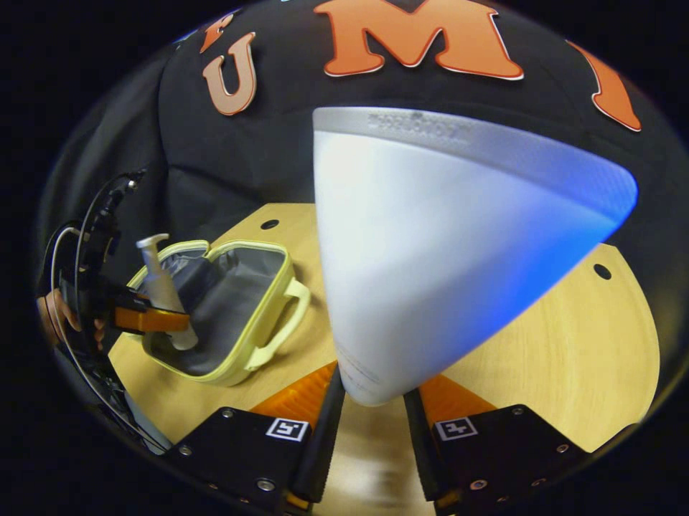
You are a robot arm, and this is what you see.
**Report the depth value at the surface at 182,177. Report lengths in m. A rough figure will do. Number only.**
0.76

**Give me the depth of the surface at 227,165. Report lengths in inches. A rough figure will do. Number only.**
28

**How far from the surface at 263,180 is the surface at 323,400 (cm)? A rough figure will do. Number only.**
78

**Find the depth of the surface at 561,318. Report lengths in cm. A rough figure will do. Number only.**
22

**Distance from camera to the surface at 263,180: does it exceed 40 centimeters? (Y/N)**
Y

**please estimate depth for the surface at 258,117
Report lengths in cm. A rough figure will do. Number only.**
49

